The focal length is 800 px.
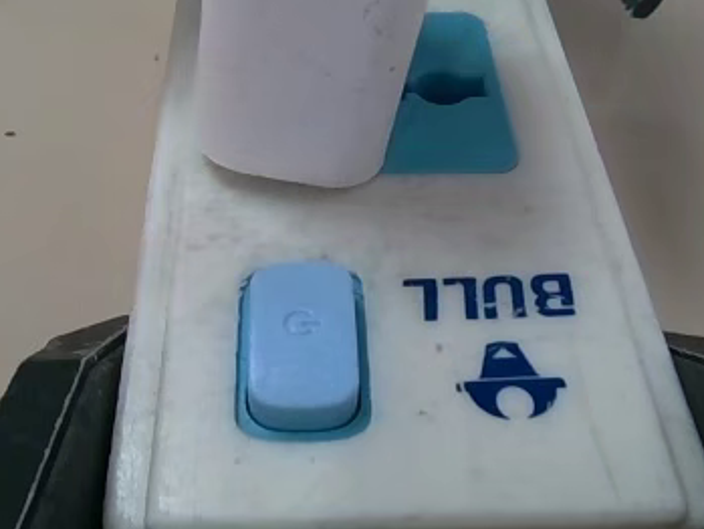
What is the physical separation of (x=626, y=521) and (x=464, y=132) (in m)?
0.05

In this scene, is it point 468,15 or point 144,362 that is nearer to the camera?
point 144,362

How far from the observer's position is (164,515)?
0.07 m

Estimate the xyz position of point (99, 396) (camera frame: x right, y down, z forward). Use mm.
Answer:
(-24, 13, 75)

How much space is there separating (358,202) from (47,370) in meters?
0.04

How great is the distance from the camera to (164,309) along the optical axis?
0.08m

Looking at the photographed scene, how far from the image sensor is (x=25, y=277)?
4.96 inches

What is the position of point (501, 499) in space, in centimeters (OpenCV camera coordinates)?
(1.3, 2.1, 7.0)

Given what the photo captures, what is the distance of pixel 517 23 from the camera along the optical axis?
4.56 inches

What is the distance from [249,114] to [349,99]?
11mm

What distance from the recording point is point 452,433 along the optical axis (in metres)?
0.07

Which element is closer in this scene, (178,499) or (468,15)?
(178,499)

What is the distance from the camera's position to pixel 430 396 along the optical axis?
76mm

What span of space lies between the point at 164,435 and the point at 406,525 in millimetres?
23

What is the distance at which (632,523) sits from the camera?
0.230ft

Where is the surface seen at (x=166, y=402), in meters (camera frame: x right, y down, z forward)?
(-0.017, 0.013, 0.074)

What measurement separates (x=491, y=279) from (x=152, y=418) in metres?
0.04

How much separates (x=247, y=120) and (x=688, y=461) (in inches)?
2.20

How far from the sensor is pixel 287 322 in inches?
3.02

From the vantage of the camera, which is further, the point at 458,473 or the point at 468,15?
the point at 468,15

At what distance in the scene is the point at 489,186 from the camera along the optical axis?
9.4cm
